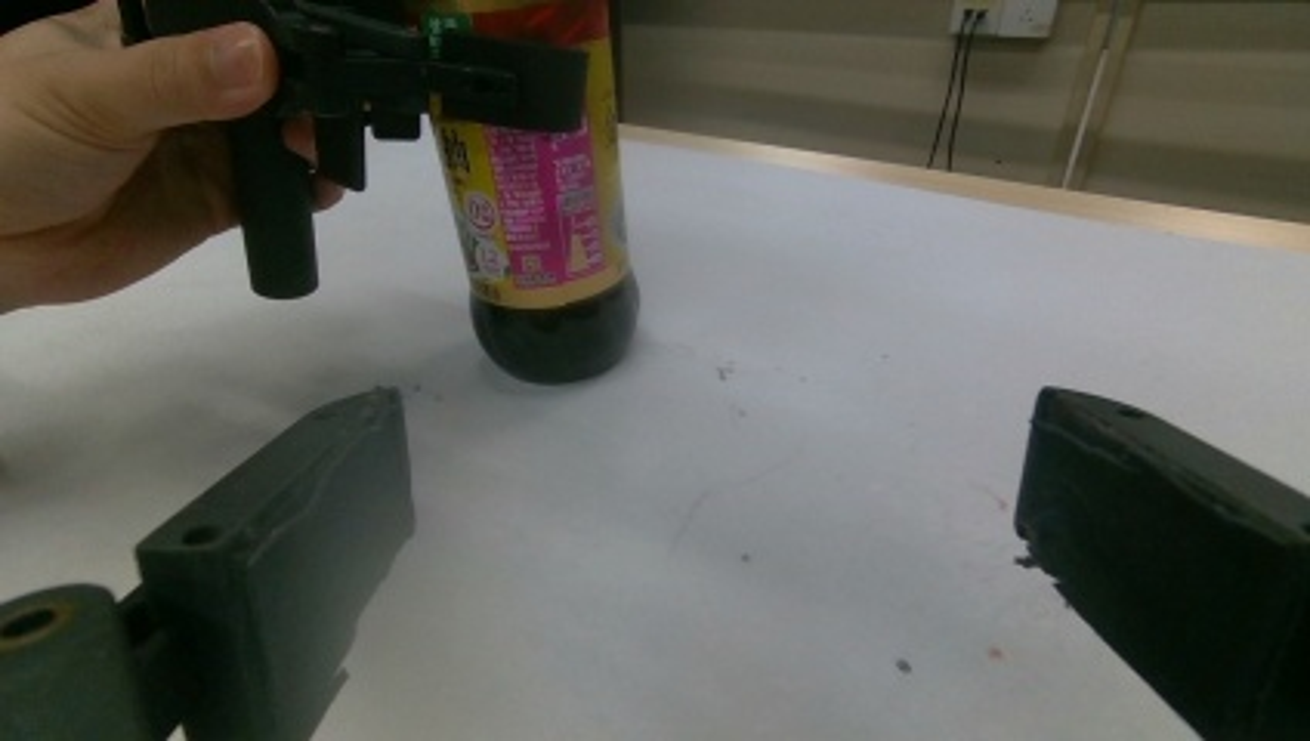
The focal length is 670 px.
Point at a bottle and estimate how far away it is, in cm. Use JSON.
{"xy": [532, 183], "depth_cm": 20.6}
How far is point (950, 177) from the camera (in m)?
0.482
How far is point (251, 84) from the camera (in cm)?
16.2
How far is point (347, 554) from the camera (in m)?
0.075
